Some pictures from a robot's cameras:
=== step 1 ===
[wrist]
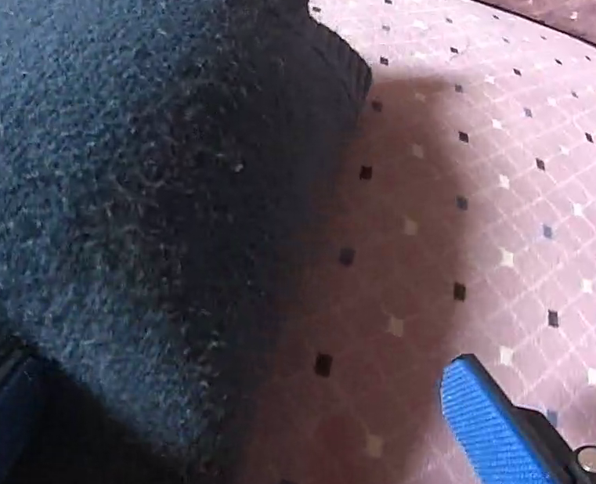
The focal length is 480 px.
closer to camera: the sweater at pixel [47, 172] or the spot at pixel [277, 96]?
The sweater at pixel [47, 172] is nearer.
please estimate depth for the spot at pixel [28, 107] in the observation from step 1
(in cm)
It's roughly 11.0 cm from the lens.
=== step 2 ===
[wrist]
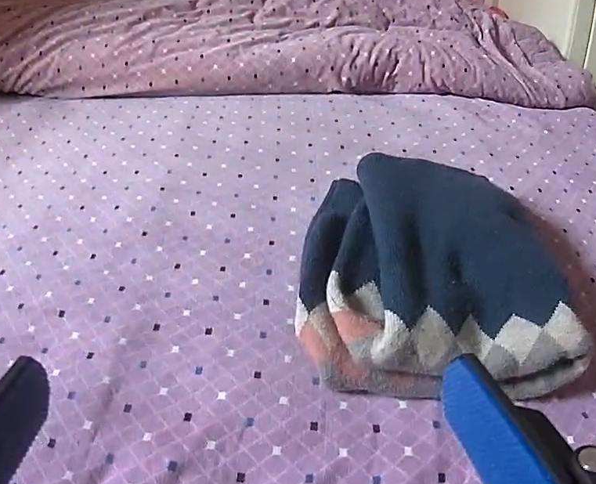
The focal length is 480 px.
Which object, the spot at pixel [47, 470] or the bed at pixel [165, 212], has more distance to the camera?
The bed at pixel [165, 212] is farther.
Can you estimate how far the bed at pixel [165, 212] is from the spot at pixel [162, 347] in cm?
It comes to 23.4 cm.
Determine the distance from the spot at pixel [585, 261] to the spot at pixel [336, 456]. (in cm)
~43.9 cm
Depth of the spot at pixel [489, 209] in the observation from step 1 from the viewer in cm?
About 23.5 cm.
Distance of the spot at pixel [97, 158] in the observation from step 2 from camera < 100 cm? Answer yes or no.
yes
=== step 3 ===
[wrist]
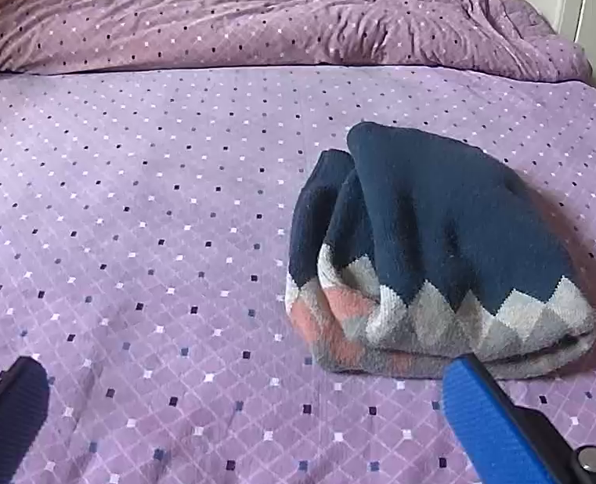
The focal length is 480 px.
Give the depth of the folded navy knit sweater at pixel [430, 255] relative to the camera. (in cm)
I'd estimate 39.5 cm.
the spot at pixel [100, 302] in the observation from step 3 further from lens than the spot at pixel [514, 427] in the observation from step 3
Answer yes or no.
yes
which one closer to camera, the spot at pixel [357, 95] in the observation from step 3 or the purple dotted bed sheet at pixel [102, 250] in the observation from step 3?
Pretty sure it's the purple dotted bed sheet at pixel [102, 250] in the observation from step 3.
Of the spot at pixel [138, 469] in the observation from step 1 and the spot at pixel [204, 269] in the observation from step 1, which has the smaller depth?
The spot at pixel [138, 469] in the observation from step 1 is in front.
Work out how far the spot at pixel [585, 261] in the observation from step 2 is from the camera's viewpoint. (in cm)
I'd estimate 57.0 cm.
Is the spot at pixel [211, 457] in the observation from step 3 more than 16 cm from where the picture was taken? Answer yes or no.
yes
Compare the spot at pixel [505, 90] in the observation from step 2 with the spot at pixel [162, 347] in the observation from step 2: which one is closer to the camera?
Pretty sure it's the spot at pixel [162, 347] in the observation from step 2.
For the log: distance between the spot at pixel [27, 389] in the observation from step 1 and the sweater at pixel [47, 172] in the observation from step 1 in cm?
My estimate is 5.3 cm.
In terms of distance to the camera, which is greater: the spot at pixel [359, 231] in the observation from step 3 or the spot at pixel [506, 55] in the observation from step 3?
The spot at pixel [506, 55] in the observation from step 3 is more distant.
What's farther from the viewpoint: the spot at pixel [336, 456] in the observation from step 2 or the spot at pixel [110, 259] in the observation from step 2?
That would be the spot at pixel [110, 259] in the observation from step 2.
